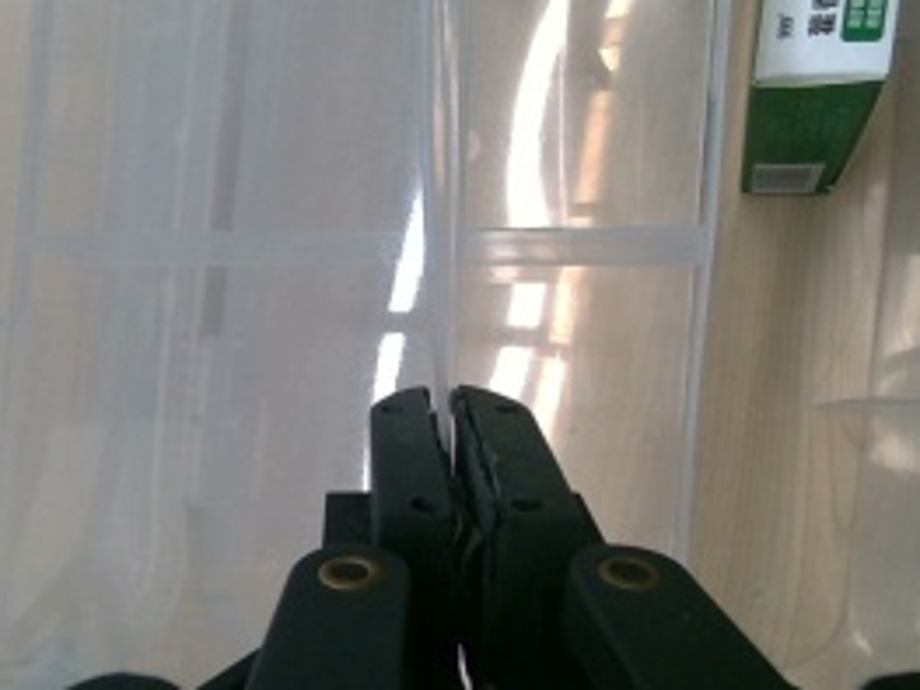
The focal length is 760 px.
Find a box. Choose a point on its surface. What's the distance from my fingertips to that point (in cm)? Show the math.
Where the fingertips would meet: pixel (429, 458), depth ~ 11.4 cm
Box: pixel (823, 43), depth ~ 17.0 cm
Ahead = object depth - fingertip depth = 17.0 - 11.4 = 5.6 cm
Right of the fingertips ~ 9.4 cm
Down from the fingertips ~ -9.0 cm
Total distance = sqrt(ahead**2 + right**2 + down**2) = sqrt(5.6**2 + 9.4**2 + (-9.0)**2) = 14.2 cm
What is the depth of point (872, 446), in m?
0.244
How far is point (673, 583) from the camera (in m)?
0.071
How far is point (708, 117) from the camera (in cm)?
26.5
